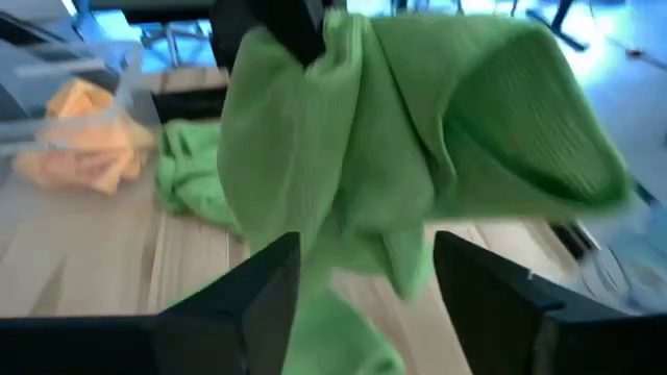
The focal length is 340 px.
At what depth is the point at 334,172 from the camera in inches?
5.68

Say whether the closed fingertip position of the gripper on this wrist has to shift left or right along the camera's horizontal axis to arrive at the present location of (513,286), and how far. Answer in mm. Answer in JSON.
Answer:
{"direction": "right", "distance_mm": 25}

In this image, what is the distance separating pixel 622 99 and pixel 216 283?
113.13 inches

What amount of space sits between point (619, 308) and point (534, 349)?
0.259m

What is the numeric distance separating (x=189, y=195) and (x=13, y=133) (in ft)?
0.583

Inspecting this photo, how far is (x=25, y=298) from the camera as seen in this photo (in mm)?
369

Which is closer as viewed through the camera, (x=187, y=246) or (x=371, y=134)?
(x=371, y=134)

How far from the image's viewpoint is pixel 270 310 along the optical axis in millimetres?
74

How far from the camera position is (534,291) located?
0.220ft

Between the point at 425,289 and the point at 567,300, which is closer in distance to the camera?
the point at 567,300

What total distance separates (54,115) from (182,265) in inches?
10.23

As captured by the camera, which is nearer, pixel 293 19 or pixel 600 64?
pixel 293 19

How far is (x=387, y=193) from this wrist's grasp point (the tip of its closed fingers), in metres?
0.038

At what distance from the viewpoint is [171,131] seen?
49.5 centimetres

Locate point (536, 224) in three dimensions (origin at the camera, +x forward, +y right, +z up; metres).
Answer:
(0.442, 0.258, -0.048)

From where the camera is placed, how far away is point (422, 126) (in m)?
0.132

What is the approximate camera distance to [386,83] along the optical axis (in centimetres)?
13.4

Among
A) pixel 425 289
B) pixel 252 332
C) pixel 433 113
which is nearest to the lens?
pixel 252 332

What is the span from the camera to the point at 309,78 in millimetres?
131

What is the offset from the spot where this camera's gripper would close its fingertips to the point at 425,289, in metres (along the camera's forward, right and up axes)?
(0.273, 0.087, -0.096)

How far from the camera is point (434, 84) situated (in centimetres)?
12.6

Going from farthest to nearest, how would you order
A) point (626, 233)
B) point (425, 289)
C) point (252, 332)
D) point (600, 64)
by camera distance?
1. point (600, 64)
2. point (425, 289)
3. point (626, 233)
4. point (252, 332)

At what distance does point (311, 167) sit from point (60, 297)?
39.7cm

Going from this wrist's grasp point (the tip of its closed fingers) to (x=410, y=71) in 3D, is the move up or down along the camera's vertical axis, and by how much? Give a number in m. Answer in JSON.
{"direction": "up", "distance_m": 0.064}

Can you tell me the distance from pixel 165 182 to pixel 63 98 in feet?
0.554

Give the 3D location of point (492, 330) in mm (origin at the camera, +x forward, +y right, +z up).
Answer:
(73, 33, -31)

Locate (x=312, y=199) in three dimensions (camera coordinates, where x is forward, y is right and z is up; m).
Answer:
(0.146, -0.012, -0.005)
